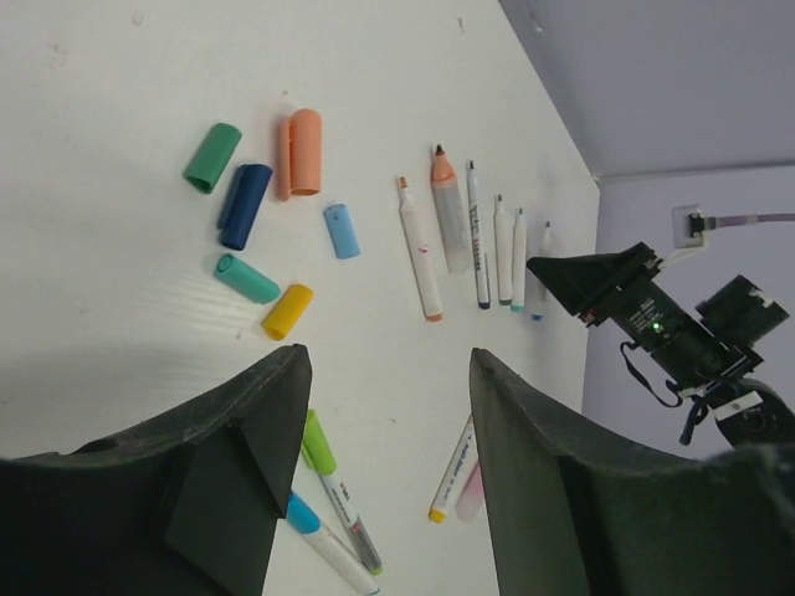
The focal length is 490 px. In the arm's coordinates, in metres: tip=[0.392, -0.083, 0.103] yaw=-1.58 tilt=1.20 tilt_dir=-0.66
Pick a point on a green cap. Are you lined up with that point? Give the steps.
Green cap: pixel (316, 450)
Spot straight below the gripper: (189, 331)
Gap right in the image ≈ 0.071 m
Gap up in the image ≈ -0.072 m
Image right, in the arm's axes = (cos(yaw), sin(yaw)) = (cos(-1.58), sin(-1.58)) = (-0.009, -1.000)
Image up, in the arm's axes = (-sin(yaw), cos(yaw)) = (1.000, -0.009)
Move = gap right × image right + gap up × image up = 0.071 × (-0.009, -1.000) + (-0.072) × (1.000, -0.009) = (-0.073, -0.070) m
Target = tip + move = (0.392, -0.083) + (-0.073, -0.070) = (0.319, -0.153) m
Length of the move = √((-0.073)² + (-0.070)²) = 0.101 m
Lined up (within 0.02 m)? 0.101 ≥ 0.02, so no
